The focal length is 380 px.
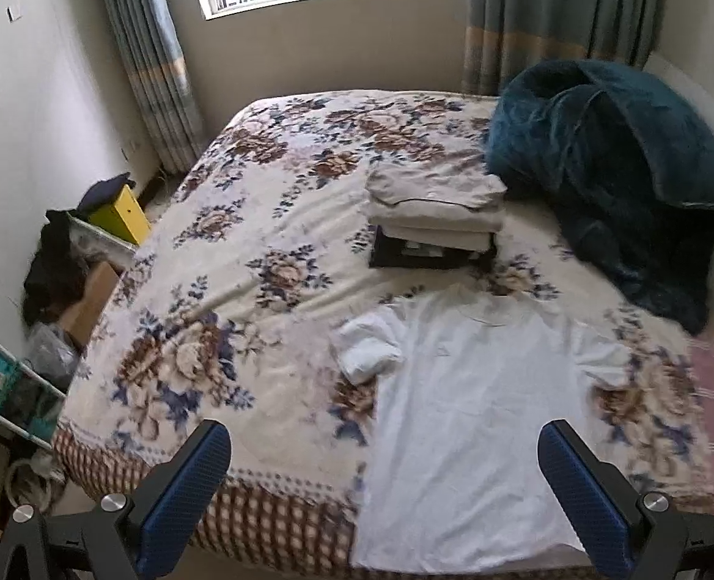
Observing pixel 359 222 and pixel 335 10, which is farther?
pixel 335 10

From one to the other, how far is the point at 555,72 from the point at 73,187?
2100 millimetres

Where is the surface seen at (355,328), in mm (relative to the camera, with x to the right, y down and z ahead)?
(-3, 61, 597)

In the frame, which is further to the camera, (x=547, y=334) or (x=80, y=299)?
(x=80, y=299)

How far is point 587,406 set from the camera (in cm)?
46.5

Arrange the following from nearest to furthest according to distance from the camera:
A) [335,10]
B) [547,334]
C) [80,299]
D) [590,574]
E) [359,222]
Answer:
[590,574] < [547,334] < [359,222] < [80,299] < [335,10]

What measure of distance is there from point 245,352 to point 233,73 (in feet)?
5.86

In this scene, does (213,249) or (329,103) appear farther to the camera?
(329,103)

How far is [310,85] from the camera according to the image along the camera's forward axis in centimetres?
176.1

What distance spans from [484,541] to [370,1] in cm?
191.3

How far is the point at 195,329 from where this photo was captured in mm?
650

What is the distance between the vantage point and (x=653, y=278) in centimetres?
56.9

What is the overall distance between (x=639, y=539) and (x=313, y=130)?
3.759 feet

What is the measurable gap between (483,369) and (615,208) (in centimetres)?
42.7

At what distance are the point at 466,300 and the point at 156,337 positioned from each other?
0.58m

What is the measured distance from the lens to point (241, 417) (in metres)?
0.53

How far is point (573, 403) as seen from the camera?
468 millimetres

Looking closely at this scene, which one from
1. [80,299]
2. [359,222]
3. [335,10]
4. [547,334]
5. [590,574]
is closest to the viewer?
[590,574]

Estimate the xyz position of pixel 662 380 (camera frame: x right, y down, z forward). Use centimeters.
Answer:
(51.5, 14.8, 46.7)

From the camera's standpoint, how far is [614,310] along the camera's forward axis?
0.57m

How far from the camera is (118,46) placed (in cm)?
142.7

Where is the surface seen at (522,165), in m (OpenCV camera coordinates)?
(0.346, -0.268, 0.710)

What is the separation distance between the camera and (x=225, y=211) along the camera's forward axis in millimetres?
860
